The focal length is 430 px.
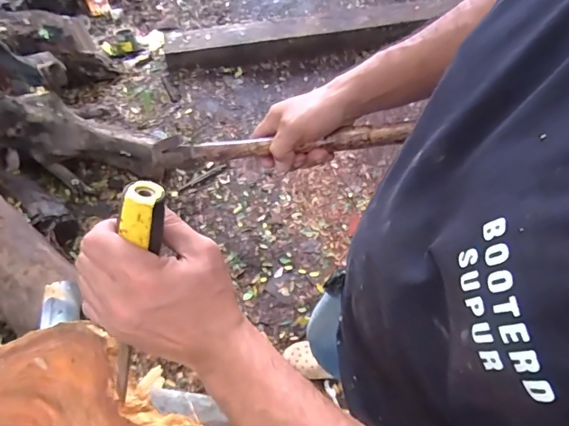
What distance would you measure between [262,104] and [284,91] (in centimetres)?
15.2

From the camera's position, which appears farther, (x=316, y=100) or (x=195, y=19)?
(x=195, y=19)

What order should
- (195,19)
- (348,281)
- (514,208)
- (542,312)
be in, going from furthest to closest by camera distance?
(195,19) > (348,281) > (514,208) > (542,312)

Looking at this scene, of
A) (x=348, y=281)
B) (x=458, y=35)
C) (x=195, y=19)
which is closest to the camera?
(x=348, y=281)

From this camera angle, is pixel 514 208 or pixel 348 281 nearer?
pixel 514 208

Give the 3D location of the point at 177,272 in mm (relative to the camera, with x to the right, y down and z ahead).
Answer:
(-76, 42, 306)

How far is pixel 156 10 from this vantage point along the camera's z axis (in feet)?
8.43

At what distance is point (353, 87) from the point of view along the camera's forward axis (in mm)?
466

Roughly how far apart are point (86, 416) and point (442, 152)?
40.9 centimetres

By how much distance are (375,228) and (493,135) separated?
0.13 m

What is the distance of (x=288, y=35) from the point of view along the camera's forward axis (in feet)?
7.06

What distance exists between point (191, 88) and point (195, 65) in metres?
0.13

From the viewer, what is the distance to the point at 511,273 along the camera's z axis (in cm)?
21.0

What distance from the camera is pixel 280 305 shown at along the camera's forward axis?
1.49 metres

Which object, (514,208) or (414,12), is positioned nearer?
(514,208)

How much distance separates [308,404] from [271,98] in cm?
195.3

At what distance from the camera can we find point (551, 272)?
0.19 meters

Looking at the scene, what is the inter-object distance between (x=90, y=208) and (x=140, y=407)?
139.1 centimetres

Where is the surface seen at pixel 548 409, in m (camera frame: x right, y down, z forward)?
(0.120, 0.089, 0.196)

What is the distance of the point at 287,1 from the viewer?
8.198 ft

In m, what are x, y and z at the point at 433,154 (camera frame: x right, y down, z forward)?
(0.104, -0.041, 0.302)

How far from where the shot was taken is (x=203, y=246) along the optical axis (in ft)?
1.08

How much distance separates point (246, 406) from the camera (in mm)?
301
